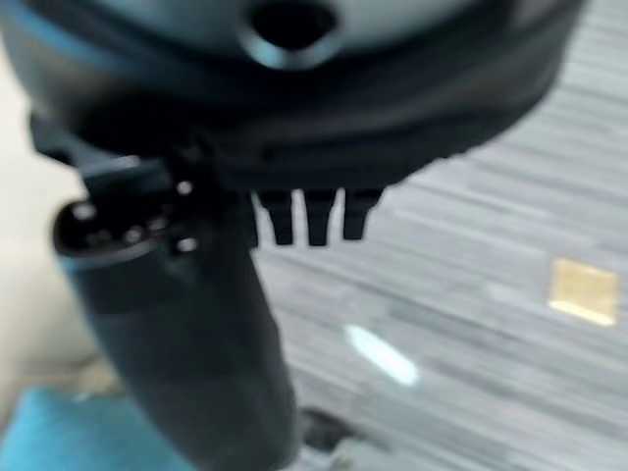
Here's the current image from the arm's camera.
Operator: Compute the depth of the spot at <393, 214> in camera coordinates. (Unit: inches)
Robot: Roughly 27 inches.
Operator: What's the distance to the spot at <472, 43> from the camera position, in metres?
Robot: I'd say 0.04 metres.
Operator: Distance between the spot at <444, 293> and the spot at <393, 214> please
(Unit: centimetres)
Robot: Roughly 21 centimetres in a straight line.
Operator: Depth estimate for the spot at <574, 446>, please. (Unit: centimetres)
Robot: That's 52 centimetres.
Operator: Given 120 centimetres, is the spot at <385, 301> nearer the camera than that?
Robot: yes
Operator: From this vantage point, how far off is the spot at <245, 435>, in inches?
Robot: I'd estimate 4 inches.
